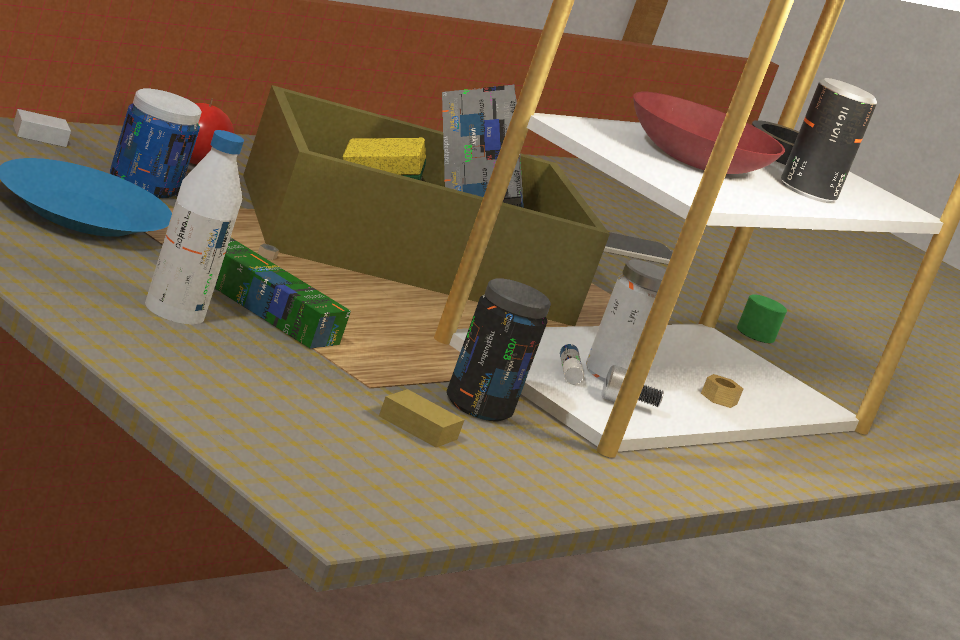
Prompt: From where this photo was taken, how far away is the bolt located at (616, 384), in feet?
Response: About 7.4 feet

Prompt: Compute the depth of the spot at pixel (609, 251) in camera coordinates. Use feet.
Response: About 9.5 feet

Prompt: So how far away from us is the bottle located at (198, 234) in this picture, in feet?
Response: About 6.8 feet

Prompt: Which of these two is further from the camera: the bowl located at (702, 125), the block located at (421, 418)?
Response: The bowl

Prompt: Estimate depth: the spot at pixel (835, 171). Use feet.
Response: About 7.6 feet

